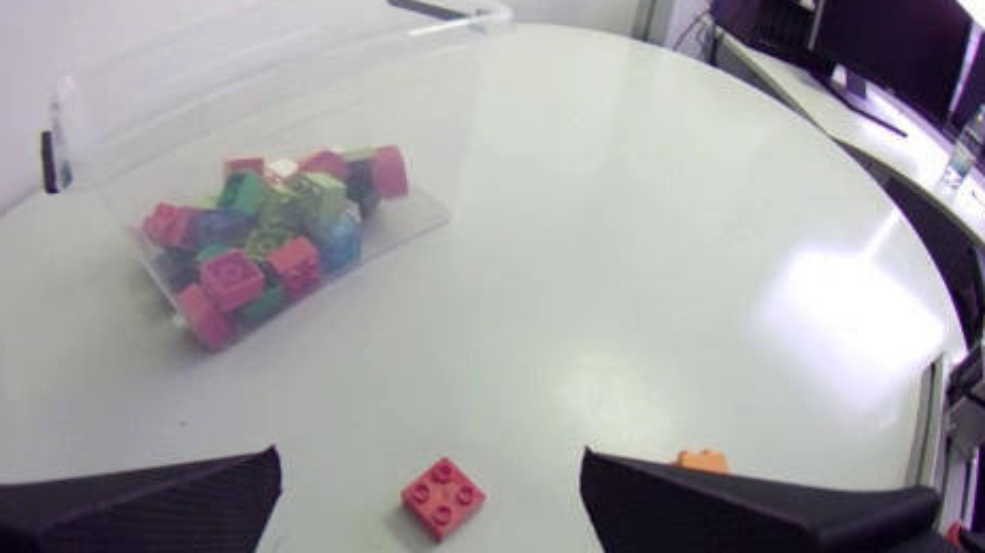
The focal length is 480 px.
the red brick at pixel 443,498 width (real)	3.4 cm
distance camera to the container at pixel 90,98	25.1 cm
